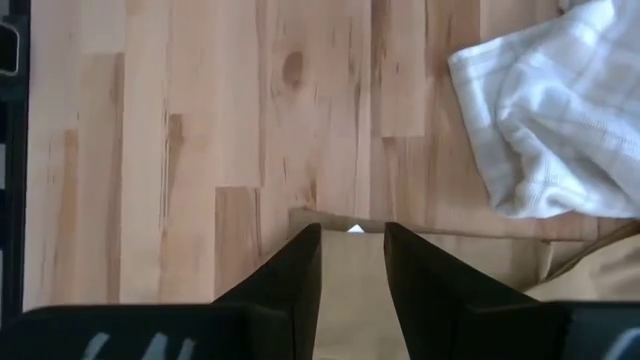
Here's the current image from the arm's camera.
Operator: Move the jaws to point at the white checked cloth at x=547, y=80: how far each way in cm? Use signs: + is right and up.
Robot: [15.1, 4.2]
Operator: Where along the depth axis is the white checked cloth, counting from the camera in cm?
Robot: 23.4
